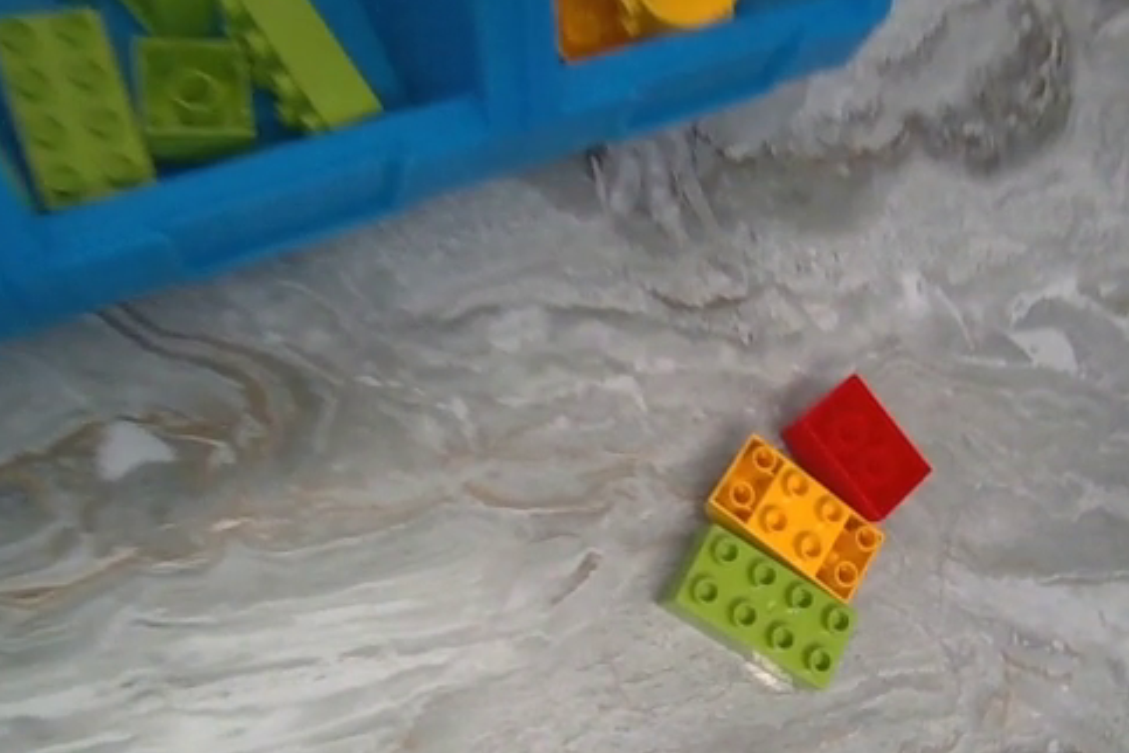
1. Is the width of the orange-yellow brick seen at column 767, row 499 smaller than 67 millimetres? True or false?
True.
2. Moving the orange-yellow brick seen at column 767, row 499 toward the blue bin seen at column 445, row 24: is that a move to the left or to the right in this view?
Left.
3. With the orange-yellow brick seen at column 767, row 499 as the fixed target, is the lime green brick seen at column 300, row 61 moved down or up in the image?
Down.
4. Which way, up or down in the image, would the orange-yellow brick seen at column 767, row 499 have to slide to end up at the blue bin seen at column 445, row 24?
Up.
5. Which horizontal direction must the lime green brick seen at column 300, row 61 itself travel to be centred in the picture?
Right.
